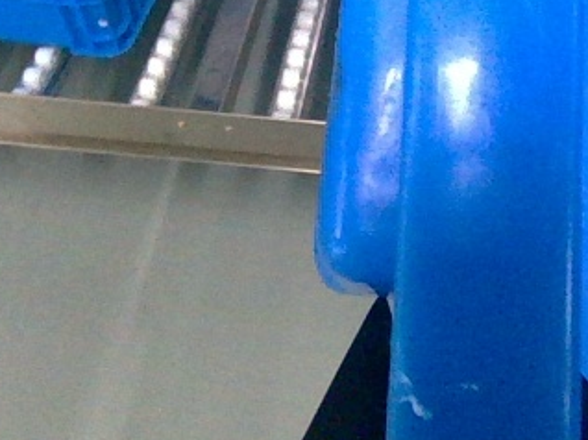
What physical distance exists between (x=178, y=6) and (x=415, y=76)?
3.236 ft

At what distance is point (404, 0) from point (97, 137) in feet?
2.699

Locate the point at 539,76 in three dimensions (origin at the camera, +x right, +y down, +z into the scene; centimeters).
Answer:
(2.1, -1.3, 6.3)

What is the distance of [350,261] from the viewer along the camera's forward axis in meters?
0.071

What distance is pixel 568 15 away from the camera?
6.2 cm

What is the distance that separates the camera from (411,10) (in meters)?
0.065

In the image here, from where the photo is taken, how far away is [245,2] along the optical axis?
96.7 centimetres

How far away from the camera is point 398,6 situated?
0.065m

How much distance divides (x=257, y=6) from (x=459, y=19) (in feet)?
3.093

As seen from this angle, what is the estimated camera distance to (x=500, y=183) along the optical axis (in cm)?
6.3

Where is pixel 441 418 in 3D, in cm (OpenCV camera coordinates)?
(1.2, 1.6, 6.3)

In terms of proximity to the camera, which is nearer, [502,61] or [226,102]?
[502,61]

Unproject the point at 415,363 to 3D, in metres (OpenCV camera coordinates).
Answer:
(0.011, 0.013, 0.066)

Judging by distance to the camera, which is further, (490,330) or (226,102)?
(226,102)

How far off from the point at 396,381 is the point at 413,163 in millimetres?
19

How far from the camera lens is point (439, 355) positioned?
0.063 m

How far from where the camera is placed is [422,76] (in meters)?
0.064

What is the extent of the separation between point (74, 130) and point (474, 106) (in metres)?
0.807

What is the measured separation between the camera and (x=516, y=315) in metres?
0.061
